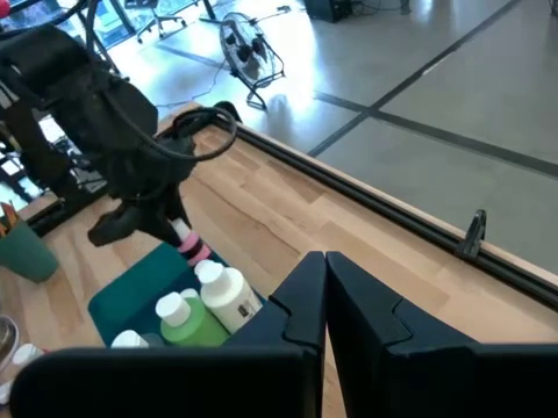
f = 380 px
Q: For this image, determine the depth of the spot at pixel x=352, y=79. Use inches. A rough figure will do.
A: 104 in
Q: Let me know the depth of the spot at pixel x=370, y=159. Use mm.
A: 1980 mm
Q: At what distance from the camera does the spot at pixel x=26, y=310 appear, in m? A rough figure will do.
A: 0.69 m
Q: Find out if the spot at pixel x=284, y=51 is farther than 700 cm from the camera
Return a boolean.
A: false
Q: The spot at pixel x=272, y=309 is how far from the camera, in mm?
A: 71 mm
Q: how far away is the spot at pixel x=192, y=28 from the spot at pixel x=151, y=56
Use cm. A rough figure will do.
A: 69 cm
